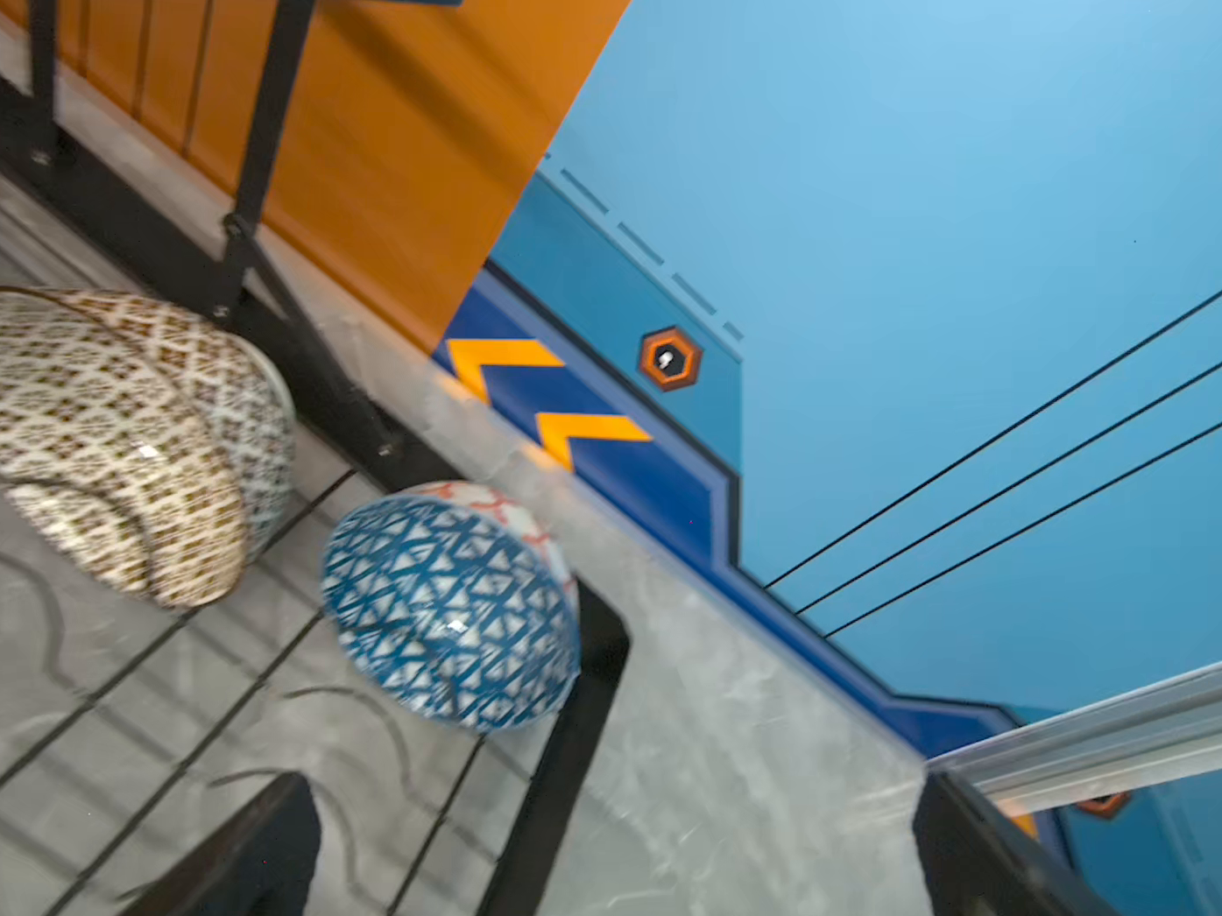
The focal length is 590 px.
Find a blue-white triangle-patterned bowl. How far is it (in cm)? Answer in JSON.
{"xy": [451, 609], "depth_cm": 24.2}
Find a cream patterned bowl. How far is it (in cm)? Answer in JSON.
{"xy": [95, 441], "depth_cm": 24.0}
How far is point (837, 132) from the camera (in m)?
0.309
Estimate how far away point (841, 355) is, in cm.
37.4
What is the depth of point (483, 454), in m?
0.406
